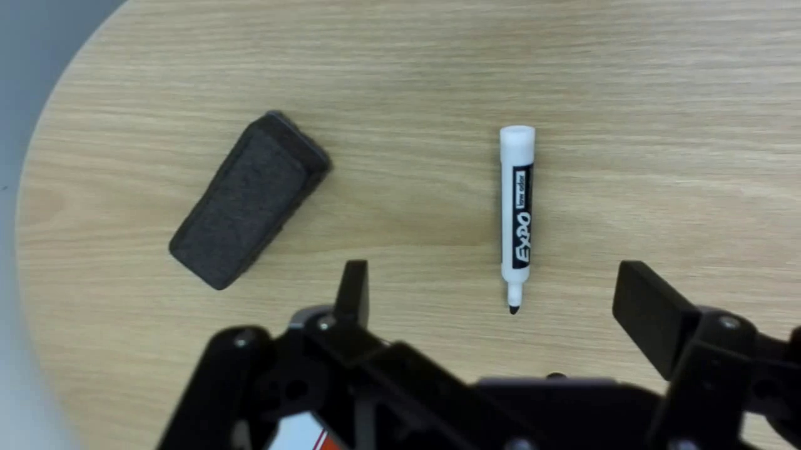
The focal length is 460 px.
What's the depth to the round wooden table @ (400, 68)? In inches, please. Around 10.1 in.
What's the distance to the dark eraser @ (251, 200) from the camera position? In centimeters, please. Roughly 28.1 cm from the viewpoint.
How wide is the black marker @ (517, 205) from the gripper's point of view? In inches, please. Looks like 0.7 in.
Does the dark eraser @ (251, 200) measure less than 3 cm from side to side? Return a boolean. False
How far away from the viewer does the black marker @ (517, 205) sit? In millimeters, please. Around 252 mm.
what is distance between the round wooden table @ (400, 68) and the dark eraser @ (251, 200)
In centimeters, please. My estimate is 12.0 cm.
